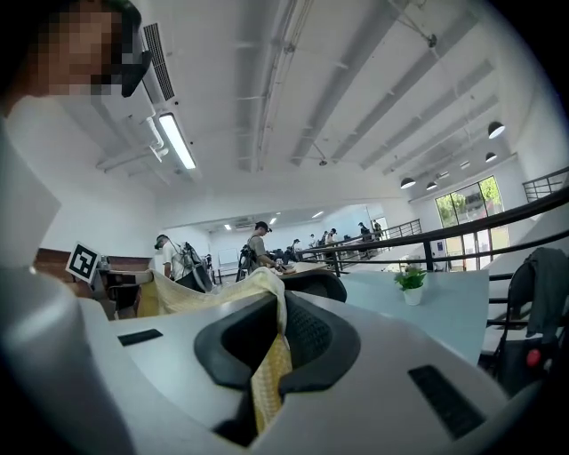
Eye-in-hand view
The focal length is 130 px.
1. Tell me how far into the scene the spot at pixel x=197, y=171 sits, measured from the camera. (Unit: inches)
It's 110.4 inches away.
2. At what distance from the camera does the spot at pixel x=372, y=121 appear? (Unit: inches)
It's about 100.9 inches away.
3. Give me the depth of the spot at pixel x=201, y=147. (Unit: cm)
The camera is 237.3 centimetres from the spot at pixel x=201, y=147.
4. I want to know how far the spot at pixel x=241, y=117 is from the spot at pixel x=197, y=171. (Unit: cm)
Best guess: 165.7 centimetres.
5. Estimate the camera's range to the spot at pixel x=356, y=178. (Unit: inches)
The camera is 184.3 inches from the spot at pixel x=356, y=178.
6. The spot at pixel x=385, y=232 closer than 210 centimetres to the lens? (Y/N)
N
